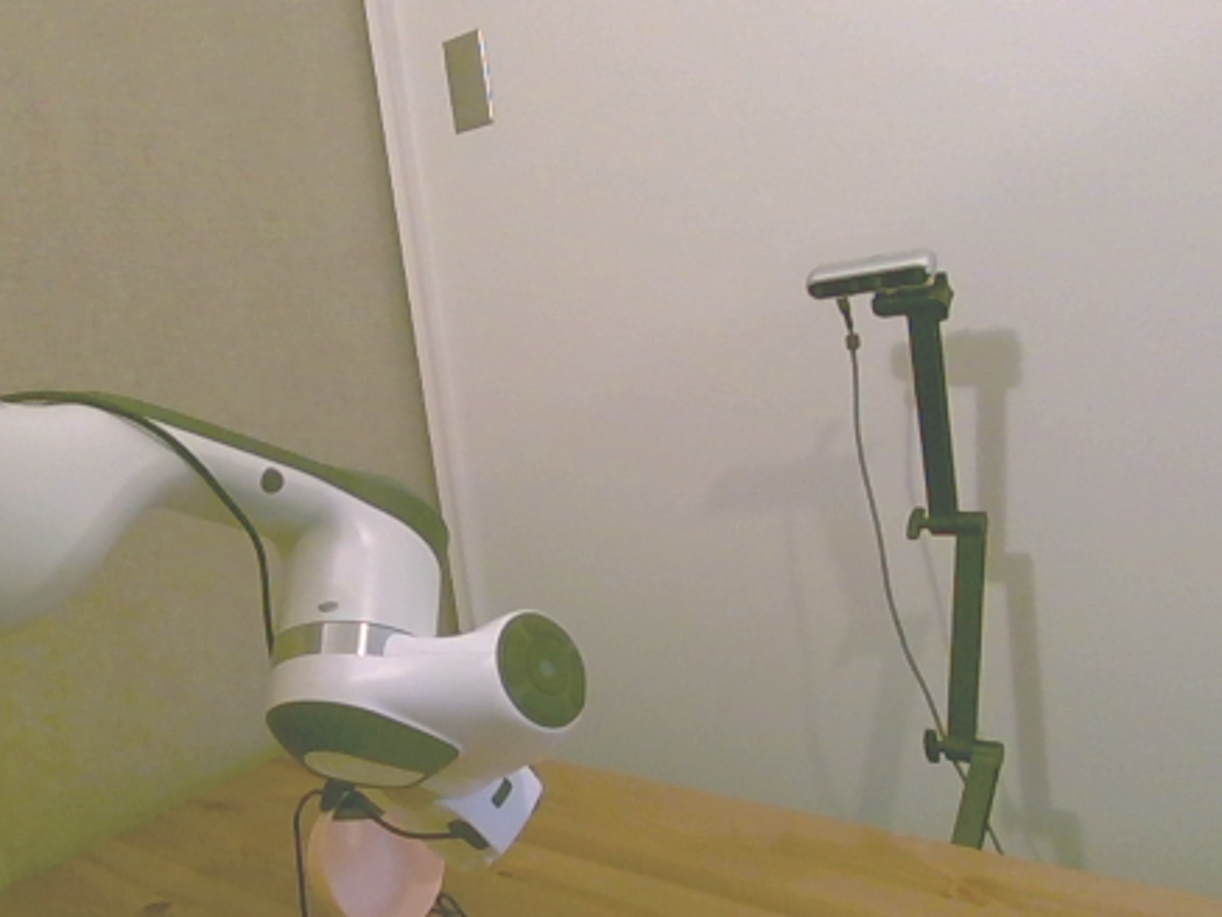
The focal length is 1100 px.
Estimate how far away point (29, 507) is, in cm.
45.9
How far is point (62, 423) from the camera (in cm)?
49.6
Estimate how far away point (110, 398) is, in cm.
53.6
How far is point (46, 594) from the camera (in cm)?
47.4
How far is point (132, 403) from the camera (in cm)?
54.2
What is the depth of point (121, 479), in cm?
50.8
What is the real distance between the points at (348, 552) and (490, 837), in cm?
22.9
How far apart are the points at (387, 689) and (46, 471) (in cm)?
20.8
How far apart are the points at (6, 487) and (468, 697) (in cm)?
25.5
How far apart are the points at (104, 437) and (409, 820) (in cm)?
39.1
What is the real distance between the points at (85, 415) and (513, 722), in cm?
26.7
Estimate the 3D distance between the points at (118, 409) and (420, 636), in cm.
20.2
